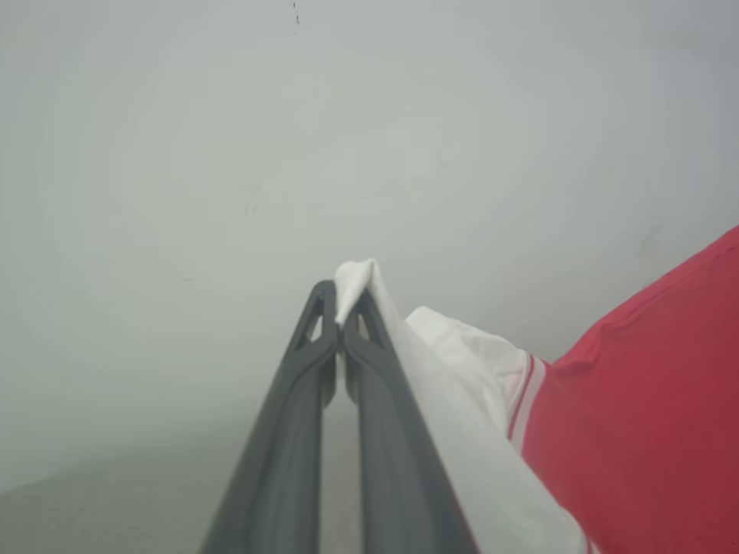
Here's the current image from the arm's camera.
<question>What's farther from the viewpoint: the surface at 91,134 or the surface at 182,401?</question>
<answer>the surface at 182,401</answer>
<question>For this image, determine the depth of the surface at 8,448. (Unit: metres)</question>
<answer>around 0.578 metres</answer>
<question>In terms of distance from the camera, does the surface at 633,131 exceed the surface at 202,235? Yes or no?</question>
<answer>yes</answer>
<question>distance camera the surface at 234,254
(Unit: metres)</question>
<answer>around 0.562 metres</answer>
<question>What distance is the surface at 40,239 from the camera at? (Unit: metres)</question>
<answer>around 0.499 metres</answer>
